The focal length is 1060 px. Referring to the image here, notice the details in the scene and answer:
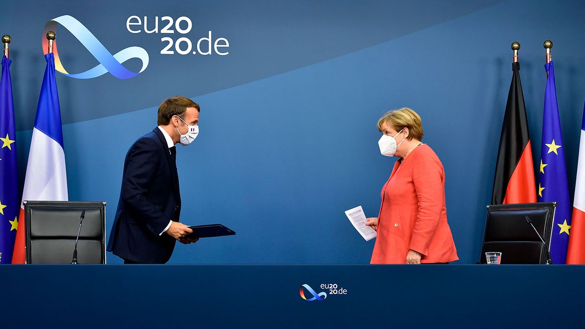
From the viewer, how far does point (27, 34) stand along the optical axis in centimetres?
809

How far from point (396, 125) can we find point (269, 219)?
2.70m

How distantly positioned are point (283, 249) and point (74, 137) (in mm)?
1808

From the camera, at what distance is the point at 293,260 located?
8.07 metres

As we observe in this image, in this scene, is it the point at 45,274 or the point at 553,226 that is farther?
the point at 553,226

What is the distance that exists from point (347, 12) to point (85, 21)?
2050 millimetres

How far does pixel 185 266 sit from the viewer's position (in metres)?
3.06

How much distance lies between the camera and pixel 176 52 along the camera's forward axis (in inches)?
324

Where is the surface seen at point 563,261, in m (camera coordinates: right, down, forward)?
(1.94, 0.69, 7.55)

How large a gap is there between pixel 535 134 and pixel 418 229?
3585 mm

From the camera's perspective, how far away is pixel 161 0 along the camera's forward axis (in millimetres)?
8289

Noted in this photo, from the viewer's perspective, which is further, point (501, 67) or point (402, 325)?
point (501, 67)

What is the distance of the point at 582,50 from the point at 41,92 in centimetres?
423

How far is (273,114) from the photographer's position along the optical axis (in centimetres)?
823

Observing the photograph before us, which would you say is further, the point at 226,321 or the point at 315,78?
the point at 315,78

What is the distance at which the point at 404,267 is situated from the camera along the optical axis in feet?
10.3

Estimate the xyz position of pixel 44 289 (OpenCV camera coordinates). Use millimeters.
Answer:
(-706, 356, 3008)

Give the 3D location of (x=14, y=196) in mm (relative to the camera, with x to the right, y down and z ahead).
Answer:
(-1967, 228, 7469)

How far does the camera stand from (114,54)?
8.18 m

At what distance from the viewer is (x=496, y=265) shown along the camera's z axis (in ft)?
10.4

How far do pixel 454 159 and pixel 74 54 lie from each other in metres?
3.07
